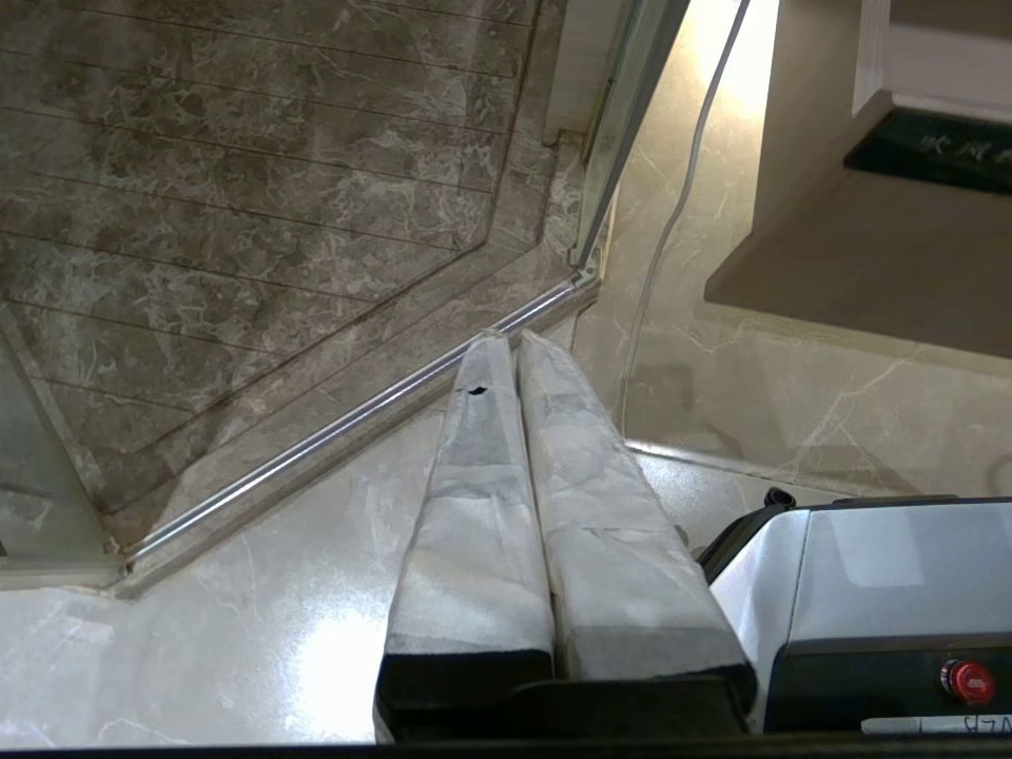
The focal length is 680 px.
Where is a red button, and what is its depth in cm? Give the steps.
Pixel: (965, 678)
Edge pixels: (942, 682), (994, 682)
Size in the image = 994 − 942 = 52 px
Actual size ≈ 3.2 cm
Distance from the camera = focal length × actual size / size in the image = 680 × 3.2 / 52 = 41.8 cm
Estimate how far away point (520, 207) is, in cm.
73.5
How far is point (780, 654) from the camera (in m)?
0.418
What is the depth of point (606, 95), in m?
0.634
